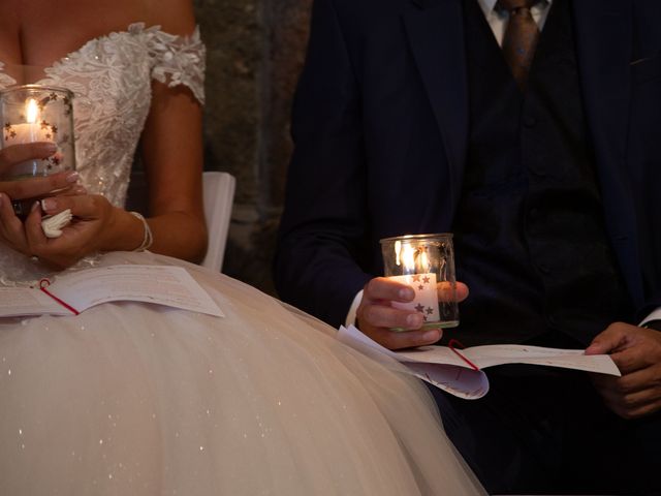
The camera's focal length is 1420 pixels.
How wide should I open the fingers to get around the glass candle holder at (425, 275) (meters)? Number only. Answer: 0.08
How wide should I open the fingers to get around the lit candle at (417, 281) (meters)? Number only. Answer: 0.05
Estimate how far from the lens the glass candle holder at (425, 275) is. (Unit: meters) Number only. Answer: 1.43
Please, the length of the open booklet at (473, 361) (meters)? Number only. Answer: 0.28
